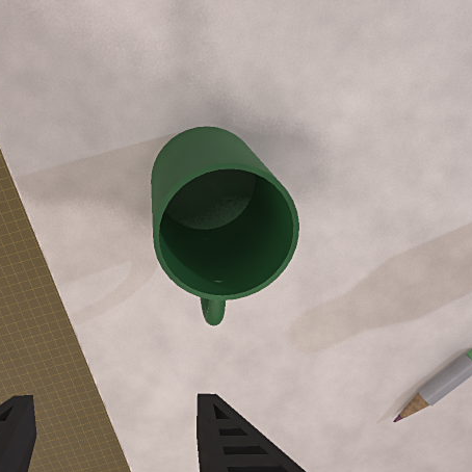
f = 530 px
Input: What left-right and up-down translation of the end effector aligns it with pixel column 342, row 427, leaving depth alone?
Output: Right: 6.6 inches, down: 8.6 inches.
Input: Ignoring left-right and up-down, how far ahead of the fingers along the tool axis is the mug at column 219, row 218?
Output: 10.0 inches.
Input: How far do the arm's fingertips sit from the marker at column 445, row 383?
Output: 15.2 inches.
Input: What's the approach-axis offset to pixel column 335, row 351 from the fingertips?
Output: 10.4 inches.
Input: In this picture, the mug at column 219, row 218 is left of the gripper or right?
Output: Right.
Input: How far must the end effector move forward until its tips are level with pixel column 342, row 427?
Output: 10.6 inches.
